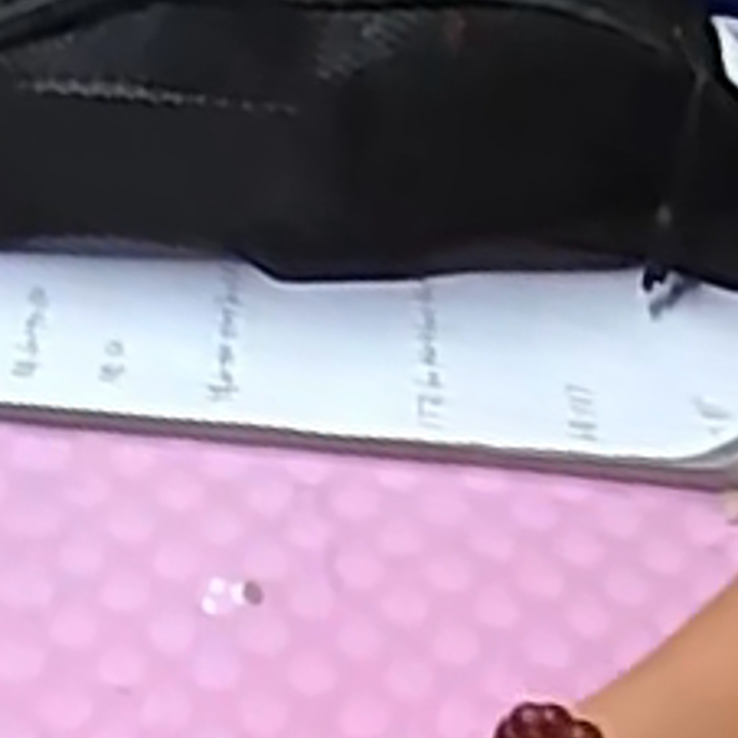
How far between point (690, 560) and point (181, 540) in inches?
5.39

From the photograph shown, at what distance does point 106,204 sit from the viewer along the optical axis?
0.575m

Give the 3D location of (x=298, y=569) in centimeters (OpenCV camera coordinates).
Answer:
(-1.8, 5.2, 50.5)

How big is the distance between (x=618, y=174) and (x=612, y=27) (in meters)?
0.042

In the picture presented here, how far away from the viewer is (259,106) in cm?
54.7

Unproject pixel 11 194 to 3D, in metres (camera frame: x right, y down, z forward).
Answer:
(-0.106, -0.052, 0.575)

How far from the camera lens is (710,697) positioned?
0.353m

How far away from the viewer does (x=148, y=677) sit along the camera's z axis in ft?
1.575

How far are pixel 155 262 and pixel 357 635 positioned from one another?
147 mm

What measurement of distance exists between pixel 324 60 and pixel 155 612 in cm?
16.3

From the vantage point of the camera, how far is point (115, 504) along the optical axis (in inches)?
20.42

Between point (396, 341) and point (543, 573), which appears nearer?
point (543, 573)

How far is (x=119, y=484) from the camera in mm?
523

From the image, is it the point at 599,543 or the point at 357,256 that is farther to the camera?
the point at 357,256

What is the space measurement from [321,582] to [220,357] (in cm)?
8.4

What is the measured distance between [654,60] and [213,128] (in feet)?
0.423

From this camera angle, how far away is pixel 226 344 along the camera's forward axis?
1.833ft

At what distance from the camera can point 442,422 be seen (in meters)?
0.539

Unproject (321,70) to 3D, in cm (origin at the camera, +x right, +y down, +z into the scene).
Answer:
(-1.3, -8.4, 54.6)

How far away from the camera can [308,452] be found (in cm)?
53.3
